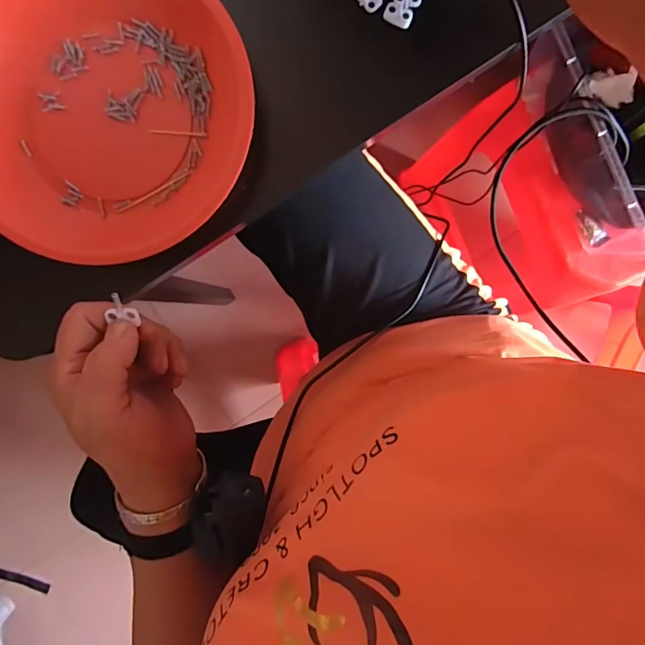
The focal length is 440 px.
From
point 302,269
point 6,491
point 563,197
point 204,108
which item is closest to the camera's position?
point 204,108

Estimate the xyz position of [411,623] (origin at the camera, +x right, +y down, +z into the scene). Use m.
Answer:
(0.035, 0.117, 0.168)

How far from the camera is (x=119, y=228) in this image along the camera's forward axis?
0.304m

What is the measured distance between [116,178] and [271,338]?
0.775 metres

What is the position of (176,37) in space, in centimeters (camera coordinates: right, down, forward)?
(-9.7, -18.9, 29.8)

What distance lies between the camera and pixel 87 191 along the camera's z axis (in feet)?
1.002

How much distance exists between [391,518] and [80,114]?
0.323 m

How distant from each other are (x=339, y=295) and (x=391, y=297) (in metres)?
0.049

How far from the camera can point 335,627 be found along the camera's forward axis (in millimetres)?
184

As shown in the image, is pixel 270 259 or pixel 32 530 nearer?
pixel 270 259

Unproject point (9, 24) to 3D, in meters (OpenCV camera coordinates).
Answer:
(-0.200, -0.191, 0.289)

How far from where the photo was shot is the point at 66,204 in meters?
0.304

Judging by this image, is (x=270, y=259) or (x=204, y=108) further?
(x=270, y=259)

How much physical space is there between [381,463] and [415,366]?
11.9cm

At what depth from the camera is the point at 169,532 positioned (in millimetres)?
267

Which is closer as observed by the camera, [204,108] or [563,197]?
[204,108]

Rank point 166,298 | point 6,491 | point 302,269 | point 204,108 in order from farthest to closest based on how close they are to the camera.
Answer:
point 6,491 > point 166,298 > point 302,269 > point 204,108

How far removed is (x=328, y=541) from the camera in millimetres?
225

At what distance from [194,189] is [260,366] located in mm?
799

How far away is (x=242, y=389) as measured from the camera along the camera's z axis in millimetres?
1067

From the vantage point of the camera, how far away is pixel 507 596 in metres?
0.154

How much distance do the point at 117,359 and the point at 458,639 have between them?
0.200 meters

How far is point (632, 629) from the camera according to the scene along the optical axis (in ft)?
0.413
